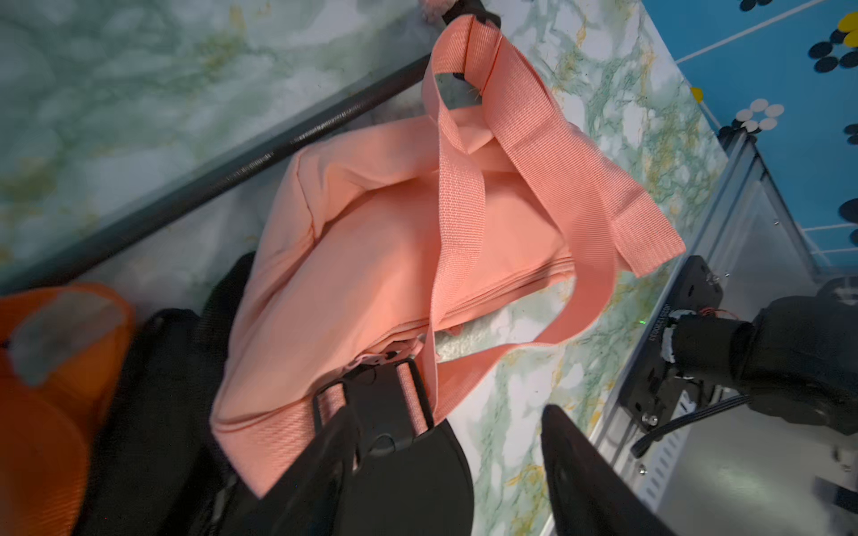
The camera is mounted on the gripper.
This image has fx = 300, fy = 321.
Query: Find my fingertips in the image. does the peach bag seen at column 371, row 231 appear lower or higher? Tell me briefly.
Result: The peach bag seen at column 371, row 231 is higher in the image.
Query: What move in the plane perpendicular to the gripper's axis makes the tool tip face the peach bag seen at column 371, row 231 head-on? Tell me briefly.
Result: 4.5 cm left and 1.5 cm up, then it's aligned.
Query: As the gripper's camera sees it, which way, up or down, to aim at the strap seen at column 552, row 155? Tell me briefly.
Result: Should be up.
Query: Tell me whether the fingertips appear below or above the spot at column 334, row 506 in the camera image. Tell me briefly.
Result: The fingertips appear above the spot at column 334, row 506 in the camera image.
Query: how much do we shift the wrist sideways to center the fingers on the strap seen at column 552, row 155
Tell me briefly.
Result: I'd say 7.1 cm right.
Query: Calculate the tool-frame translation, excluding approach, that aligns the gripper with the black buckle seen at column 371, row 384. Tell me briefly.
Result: Move the gripper 4.0 cm left and 4.8 cm down.
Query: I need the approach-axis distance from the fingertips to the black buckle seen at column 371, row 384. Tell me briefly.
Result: 5.5 cm along the approach axis.
